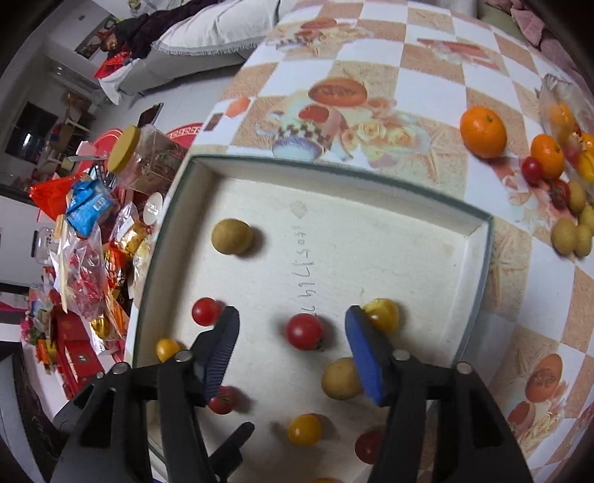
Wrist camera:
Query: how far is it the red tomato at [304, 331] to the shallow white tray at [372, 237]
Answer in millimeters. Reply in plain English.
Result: Straight-line distance, the red tomato at [304, 331] to the shallow white tray at [372, 237]: 69 mm.
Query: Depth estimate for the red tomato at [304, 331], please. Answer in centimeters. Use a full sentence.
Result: Relative to the camera, the red tomato at [304, 331] sits at a depth of 11.9 cm.
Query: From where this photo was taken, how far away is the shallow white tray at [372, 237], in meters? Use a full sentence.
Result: The distance from the camera to the shallow white tray at [372, 237] is 0.133 m.
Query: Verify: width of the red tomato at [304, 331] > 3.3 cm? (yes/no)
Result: no
